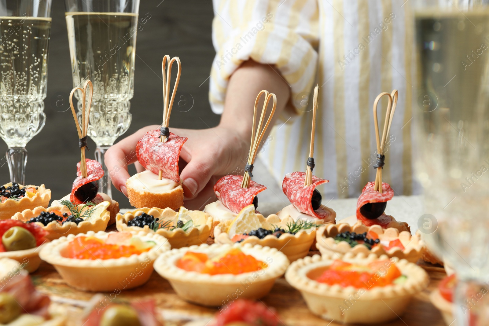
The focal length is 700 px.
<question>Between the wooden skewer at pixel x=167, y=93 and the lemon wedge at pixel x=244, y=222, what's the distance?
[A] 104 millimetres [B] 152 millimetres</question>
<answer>A</answer>
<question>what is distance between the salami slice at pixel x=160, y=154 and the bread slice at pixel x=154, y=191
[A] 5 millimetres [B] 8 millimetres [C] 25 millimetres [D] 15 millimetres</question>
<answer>C</answer>
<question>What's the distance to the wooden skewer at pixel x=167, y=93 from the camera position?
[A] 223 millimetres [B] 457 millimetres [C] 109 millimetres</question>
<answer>B</answer>
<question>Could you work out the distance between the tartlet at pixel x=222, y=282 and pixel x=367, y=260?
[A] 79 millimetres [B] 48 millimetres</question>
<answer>A</answer>
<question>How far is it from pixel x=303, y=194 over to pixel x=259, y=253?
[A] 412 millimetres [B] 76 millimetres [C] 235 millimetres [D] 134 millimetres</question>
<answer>B</answer>
